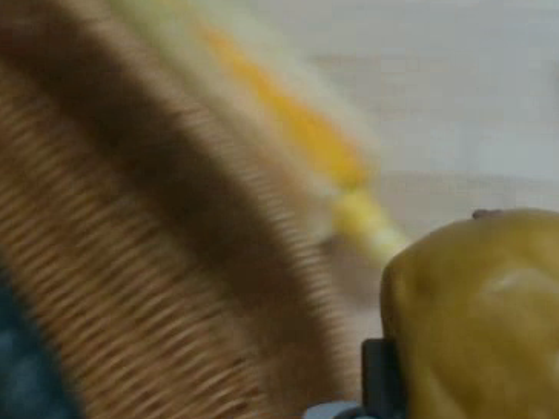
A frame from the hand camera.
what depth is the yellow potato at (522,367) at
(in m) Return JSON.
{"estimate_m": 0.145}

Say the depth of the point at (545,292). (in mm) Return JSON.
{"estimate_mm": 152}

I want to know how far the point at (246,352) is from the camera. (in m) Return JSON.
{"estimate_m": 0.352}

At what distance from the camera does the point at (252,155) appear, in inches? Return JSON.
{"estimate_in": 12.7}

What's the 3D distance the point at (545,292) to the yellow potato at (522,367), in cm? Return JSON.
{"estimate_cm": 1.4}

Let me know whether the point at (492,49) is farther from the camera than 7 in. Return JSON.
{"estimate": true}

